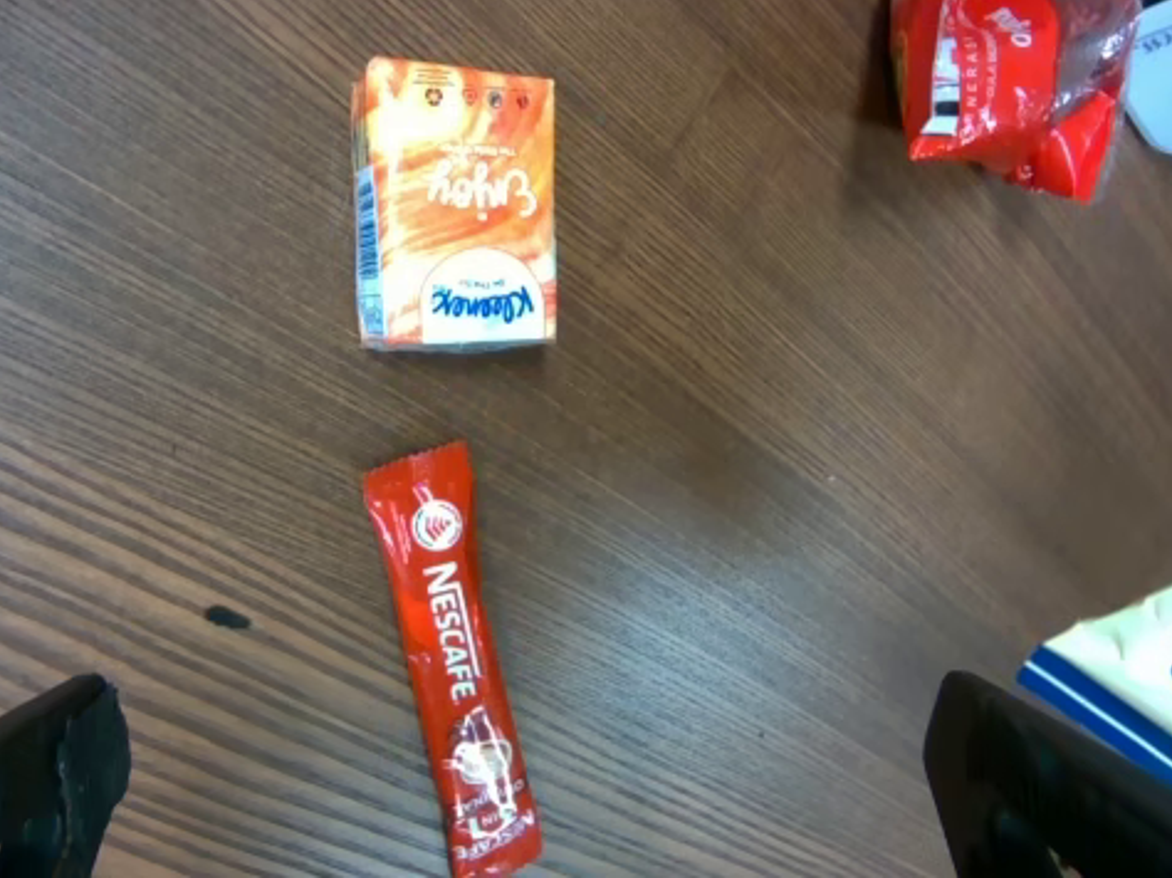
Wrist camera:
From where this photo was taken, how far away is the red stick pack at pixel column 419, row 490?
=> 239 millimetres
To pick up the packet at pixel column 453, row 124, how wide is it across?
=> 53 millimetres
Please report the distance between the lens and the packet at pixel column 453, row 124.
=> 211 millimetres
